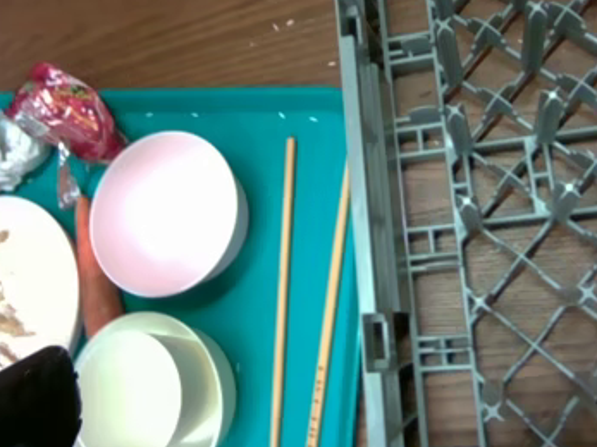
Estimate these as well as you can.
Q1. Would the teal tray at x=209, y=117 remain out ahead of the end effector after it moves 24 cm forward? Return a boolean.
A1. True

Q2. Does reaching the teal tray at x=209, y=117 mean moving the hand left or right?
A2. left

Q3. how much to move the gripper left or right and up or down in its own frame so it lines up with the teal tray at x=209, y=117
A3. Left: 11.1 cm, down: 7.7 cm

